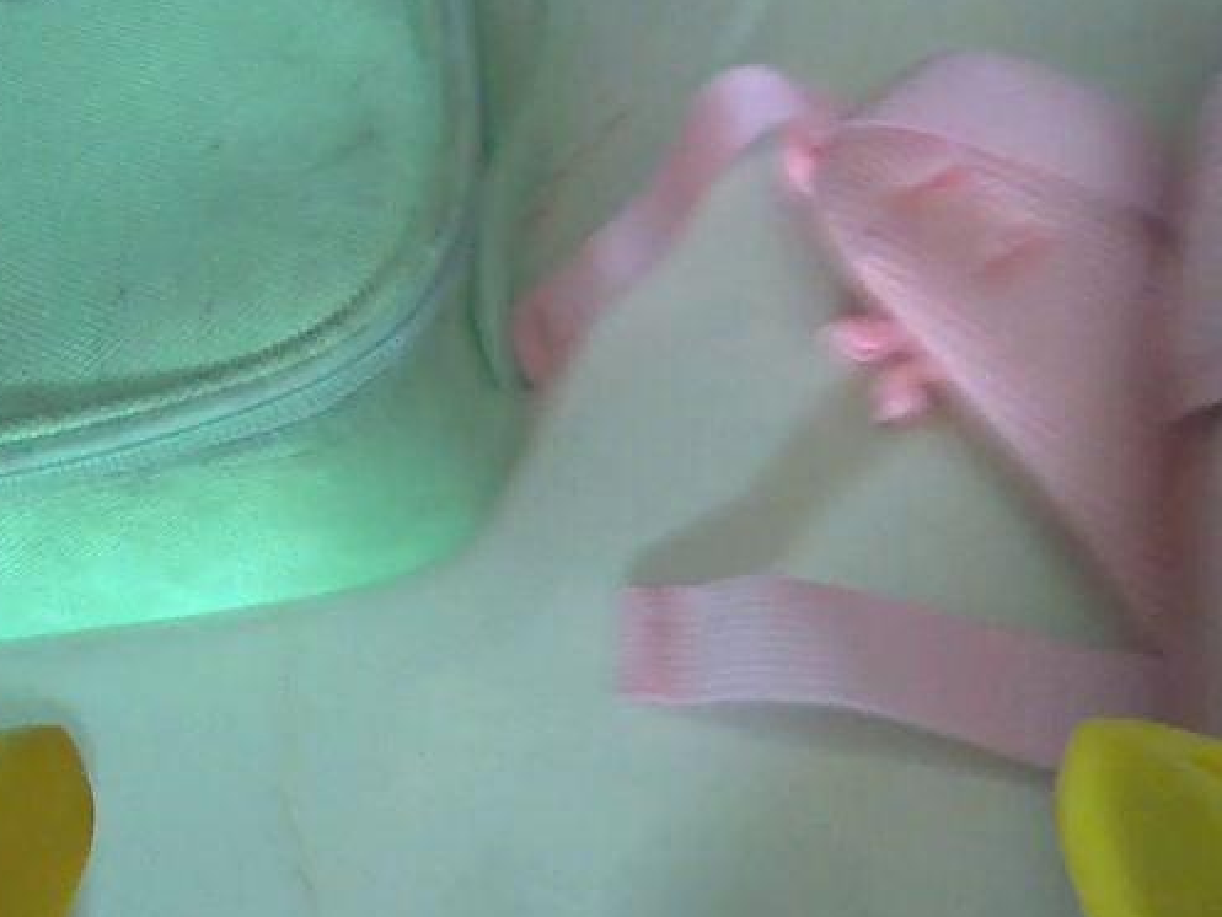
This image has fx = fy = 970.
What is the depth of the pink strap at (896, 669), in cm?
19.3
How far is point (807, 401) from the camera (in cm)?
23.4
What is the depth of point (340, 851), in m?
0.202
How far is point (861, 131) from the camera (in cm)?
23.4
